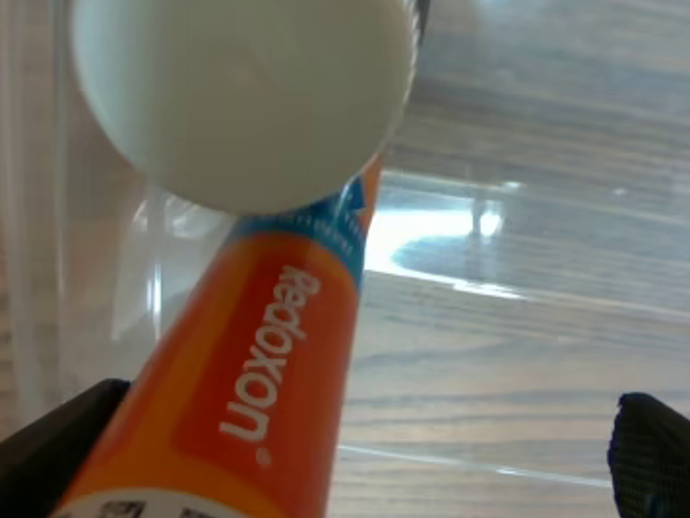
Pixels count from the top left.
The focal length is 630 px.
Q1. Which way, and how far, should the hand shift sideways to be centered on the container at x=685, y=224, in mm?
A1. Right by 91 mm

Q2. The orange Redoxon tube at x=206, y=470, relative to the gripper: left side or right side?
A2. Left

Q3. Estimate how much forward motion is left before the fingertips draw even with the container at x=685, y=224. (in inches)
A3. Around 3.5 in

